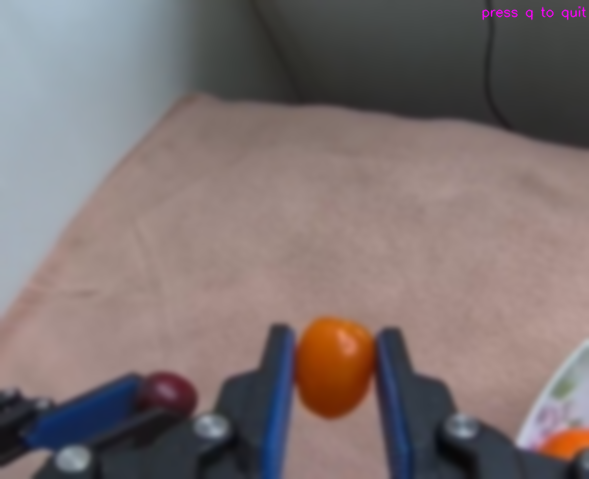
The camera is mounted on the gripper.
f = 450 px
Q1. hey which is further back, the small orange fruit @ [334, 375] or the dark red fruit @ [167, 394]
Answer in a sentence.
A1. The farther one is the dark red fruit.

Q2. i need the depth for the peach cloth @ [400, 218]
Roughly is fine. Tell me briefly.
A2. Approximately 243 mm.

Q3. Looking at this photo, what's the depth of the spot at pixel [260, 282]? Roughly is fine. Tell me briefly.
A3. Estimated at 260 mm.

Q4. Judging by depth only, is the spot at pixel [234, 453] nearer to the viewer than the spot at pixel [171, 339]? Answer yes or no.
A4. yes

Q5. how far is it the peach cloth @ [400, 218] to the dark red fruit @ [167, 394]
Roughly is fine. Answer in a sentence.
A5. I get 152 mm.

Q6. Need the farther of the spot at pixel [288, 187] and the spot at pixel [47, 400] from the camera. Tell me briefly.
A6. The spot at pixel [288, 187], I'd say.

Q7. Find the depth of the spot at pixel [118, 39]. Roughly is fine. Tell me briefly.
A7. Estimated at 358 mm.

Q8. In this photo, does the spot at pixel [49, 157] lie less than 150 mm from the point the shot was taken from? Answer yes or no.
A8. no

